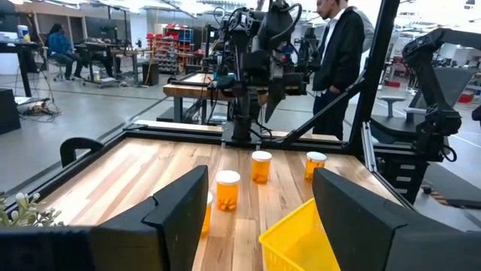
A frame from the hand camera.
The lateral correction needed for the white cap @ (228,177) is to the left.
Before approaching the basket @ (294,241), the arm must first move seventy-four millimetres to the right and two hundred thirty-four millimetres down.
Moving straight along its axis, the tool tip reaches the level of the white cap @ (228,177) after three hundred two millimetres.
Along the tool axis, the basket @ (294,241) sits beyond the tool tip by two hundred fourteen millimetres.
